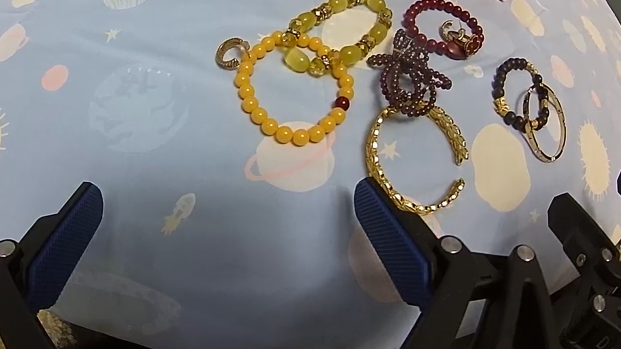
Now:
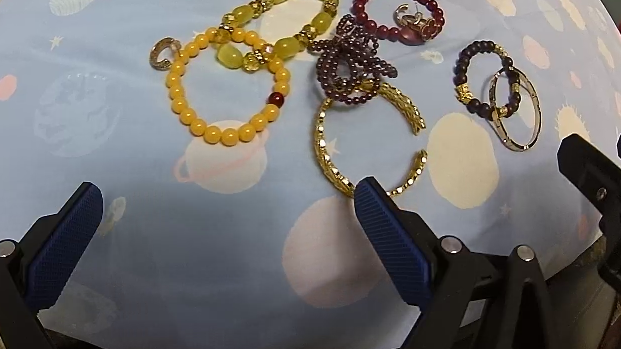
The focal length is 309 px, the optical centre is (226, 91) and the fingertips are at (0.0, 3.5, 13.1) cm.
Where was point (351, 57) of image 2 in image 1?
[413, 71]
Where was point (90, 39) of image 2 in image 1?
[149, 34]
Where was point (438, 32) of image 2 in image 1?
[478, 48]
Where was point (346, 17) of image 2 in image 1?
[401, 31]
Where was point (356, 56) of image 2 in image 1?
[418, 70]
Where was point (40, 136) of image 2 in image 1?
[98, 129]
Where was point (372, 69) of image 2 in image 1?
[431, 82]
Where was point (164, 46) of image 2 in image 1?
[230, 46]
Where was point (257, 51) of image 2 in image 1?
[324, 57]
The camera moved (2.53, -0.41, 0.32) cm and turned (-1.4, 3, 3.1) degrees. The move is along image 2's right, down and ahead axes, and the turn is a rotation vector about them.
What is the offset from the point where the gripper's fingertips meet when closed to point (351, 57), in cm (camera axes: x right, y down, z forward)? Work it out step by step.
Match in image 1: (413, 71)
Lens distortion: too large to triangulate
Depth by eye: about 14.1 cm
Right of the camera: about 6.1 cm
Down from the camera: about -1.7 cm
Offset = (right, down, depth) - fingertips = (6.1, -1.7, 14.1) - (0.0, 3.5, 13.1) = (6.1, -5.2, 1.0) cm
Between the fingers? no
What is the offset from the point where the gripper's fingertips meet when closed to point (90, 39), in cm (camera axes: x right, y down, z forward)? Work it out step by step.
Match in image 1: (149, 34)
Lens distortion: too large to triangulate
Depth by eye: about 17.2 cm
Right of the camera: about -8.2 cm
Down from the camera: about -3.1 cm
Offset = (right, down, depth) - fingertips = (-8.2, -3.1, 17.2) - (0.0, 3.5, 13.1) = (-8.2, -6.6, 4.1) cm
Between the fingers? no
